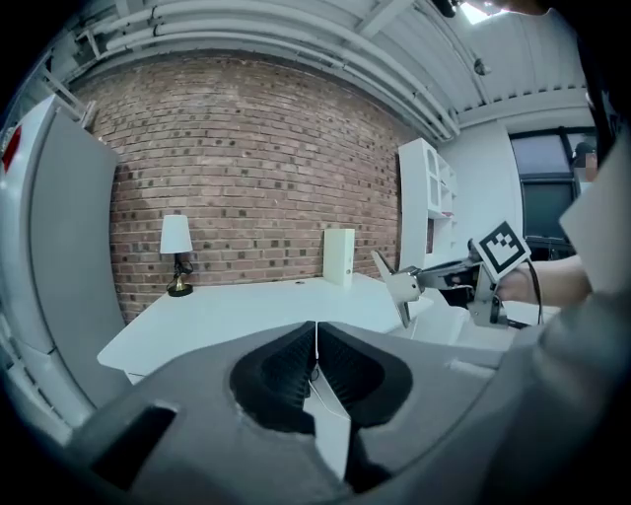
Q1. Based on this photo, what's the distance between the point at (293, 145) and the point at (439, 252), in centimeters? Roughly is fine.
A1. 196

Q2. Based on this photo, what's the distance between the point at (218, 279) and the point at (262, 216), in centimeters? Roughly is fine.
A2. 44

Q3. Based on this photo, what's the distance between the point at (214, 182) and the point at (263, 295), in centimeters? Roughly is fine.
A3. 66

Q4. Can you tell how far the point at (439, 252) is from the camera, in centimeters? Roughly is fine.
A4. 155

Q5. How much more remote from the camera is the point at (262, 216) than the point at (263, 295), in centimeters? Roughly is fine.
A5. 14

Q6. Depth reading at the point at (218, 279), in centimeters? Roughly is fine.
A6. 74

